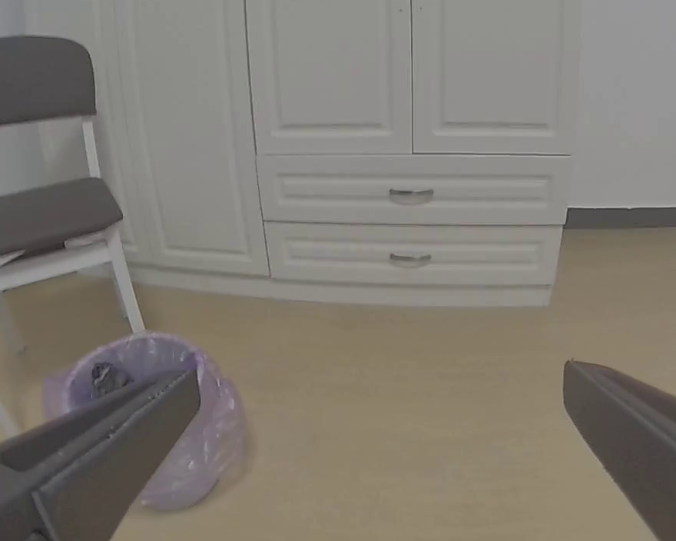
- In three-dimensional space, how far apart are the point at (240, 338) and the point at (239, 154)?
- 48.1 cm.
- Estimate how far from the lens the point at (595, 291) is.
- 110.0 cm.
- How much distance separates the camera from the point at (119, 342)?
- 67.0 cm.
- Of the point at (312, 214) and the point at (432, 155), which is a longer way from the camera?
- The point at (312, 214).
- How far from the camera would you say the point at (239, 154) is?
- 99.6 cm.
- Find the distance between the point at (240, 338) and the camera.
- 106.2 cm.
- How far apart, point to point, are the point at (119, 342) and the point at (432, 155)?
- 76.3 cm.
